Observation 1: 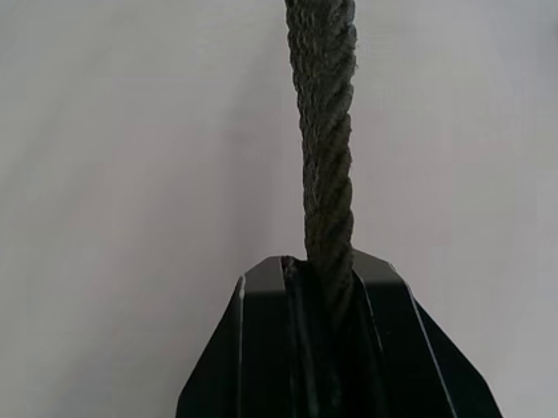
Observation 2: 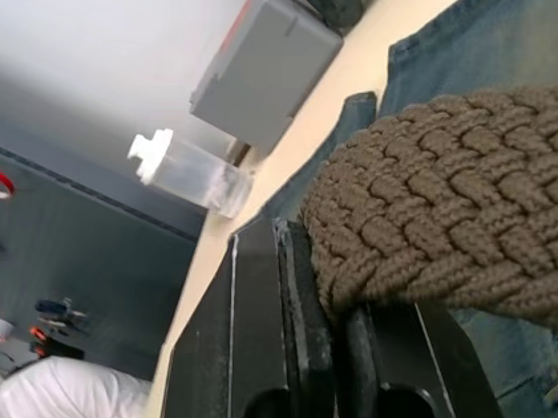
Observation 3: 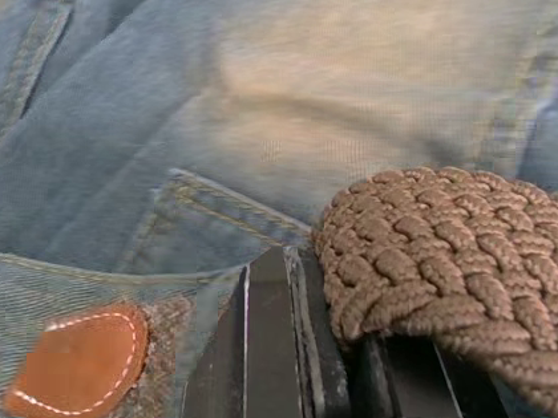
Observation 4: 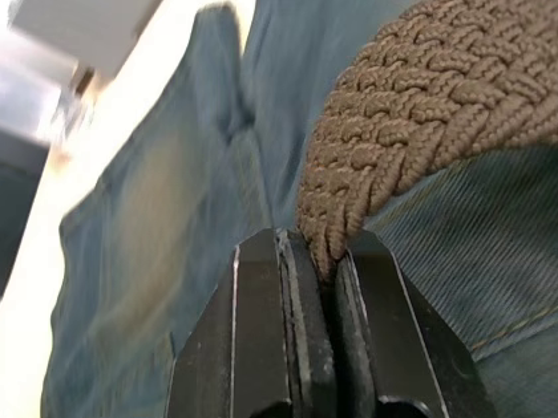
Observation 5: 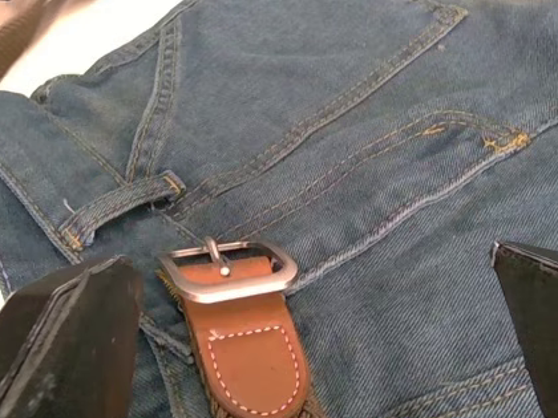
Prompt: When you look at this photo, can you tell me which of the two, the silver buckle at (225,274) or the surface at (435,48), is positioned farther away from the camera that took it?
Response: surface at (435,48)

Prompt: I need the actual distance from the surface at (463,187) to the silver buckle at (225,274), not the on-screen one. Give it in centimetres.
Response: 9.9

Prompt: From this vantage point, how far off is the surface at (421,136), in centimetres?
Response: 22.2

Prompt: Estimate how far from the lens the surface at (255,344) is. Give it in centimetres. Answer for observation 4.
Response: 6.2

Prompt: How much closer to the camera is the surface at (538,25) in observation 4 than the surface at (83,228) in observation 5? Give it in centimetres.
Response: 11.9

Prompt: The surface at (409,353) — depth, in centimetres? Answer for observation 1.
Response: 6.2

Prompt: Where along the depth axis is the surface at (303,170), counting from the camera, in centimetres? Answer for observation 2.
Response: 57.3

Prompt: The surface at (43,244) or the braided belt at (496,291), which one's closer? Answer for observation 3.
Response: braided belt at (496,291)

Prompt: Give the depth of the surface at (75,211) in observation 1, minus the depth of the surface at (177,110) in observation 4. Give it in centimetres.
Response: -22.3

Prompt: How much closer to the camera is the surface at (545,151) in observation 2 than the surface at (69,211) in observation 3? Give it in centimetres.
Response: 10.3

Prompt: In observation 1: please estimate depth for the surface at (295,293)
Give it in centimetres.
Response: 7.2

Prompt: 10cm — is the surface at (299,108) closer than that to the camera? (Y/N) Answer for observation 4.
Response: N

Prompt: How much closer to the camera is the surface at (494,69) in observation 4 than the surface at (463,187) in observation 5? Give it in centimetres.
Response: 12.8

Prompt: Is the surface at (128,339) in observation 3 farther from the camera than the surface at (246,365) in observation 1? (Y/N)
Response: Y

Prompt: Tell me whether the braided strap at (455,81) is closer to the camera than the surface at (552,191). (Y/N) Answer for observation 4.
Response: Y

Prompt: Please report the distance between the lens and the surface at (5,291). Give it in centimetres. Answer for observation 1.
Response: 17.2

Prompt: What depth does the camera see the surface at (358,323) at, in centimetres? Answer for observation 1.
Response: 6.7

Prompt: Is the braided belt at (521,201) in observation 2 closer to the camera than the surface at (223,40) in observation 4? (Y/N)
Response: Y

